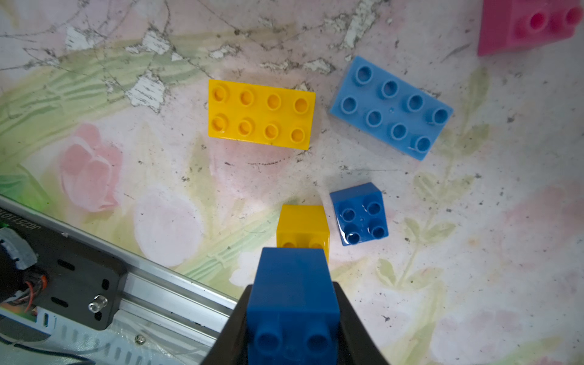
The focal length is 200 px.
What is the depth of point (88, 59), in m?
0.139
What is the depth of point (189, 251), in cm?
17.3
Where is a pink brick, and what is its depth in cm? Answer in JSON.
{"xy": [530, 26], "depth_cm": 10.3}
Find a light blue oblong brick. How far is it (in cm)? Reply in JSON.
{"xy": [392, 107], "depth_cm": 11.8}
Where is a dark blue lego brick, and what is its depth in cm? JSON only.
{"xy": [292, 278], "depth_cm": 8.5}
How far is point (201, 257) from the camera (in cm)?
17.4
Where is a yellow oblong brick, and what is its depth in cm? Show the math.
Pixel: (262, 113)
Edges: (208, 108), (312, 121)
Apparent size = sqrt((312 - 208)^2 + (121 - 108)^2) = 105 px
Physical size: about 6.3 cm
Distance from the camera = focal length * physical size / apparent size = 200 * 6.3 / 105 = 12.0 cm
